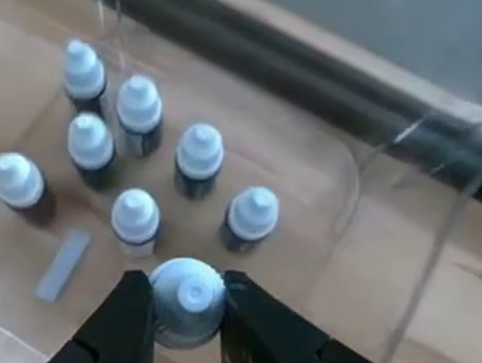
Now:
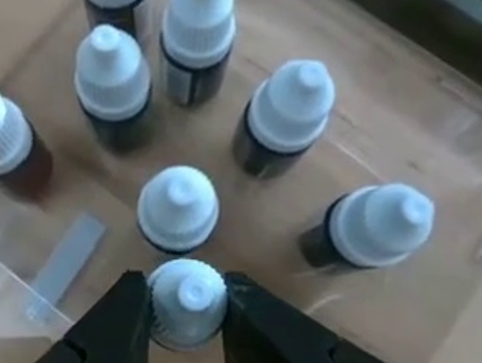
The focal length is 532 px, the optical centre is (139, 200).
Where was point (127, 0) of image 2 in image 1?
[94, 94]
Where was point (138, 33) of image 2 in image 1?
[103, 113]
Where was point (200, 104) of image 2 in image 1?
[149, 155]
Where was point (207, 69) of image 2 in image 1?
[150, 133]
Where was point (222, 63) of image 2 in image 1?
[157, 127]
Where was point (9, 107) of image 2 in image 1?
[30, 165]
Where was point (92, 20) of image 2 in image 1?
[74, 108]
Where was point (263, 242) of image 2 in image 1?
[195, 237]
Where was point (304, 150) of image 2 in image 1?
[213, 176]
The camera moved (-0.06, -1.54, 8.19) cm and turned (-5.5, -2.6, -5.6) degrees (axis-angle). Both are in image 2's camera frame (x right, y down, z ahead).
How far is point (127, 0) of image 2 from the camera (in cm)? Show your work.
Same point in image 1: (94, 94)
Lens distortion: small
Corrected for the turn = (94, 94) rotated by (5.5, 2.6, 5.6) degrees = (131, 37)
Disparity in y = 37 − 0 = 37 px
Pixels from centre = 37 − 200 = -163 px
Depth = (focal length × move down − pixels from centre × move ahead) / disparity = (532 × (-1.54) − (-163) × 8.19) / 37 = (-819.28 − (-1334.97)) / 37 = 515.69 / 37 = 13.9 cm
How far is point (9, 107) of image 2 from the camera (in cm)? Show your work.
Same point in image 1: (30, 165)
Lens distortion: small
Corrected for the turn = (30, 165) rotated by (5.5, 2.6, 5.6) degrees = (60, 104)
Disparity in x = 60 − 9 = 51 px
Pixels from centre = 60 − 139 = -79 px
Depth = (focal length × move right − pixels from centre × move ahead) / disparity = (532 × (-0.06) − (-79) × 8.19) / 51 = (-31.92 − (-647.01)) / 51 = 615.09 / 51 = 12.1 cm
